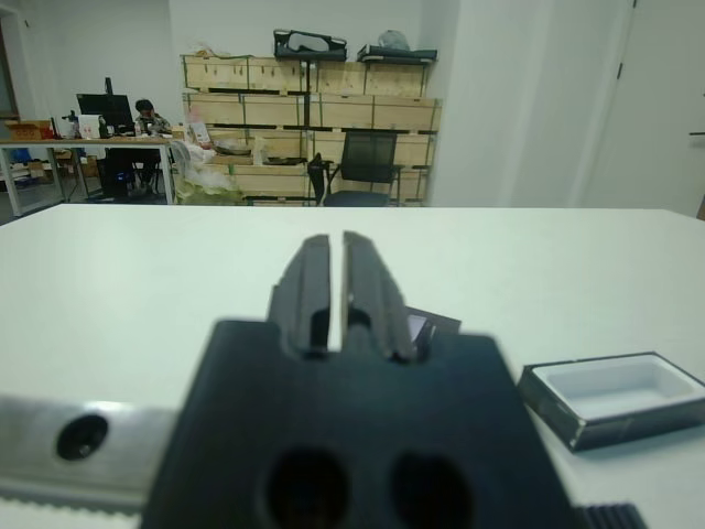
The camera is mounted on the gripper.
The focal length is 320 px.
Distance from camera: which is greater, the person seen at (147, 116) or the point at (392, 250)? the person seen at (147, 116)
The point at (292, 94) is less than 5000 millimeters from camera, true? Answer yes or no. yes
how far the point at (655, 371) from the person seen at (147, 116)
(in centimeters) about 401.7 centimeters
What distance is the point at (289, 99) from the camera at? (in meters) about 2.533 meters
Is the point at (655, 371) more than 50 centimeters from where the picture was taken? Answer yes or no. no
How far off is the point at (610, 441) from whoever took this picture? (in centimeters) about 17.9 centimeters
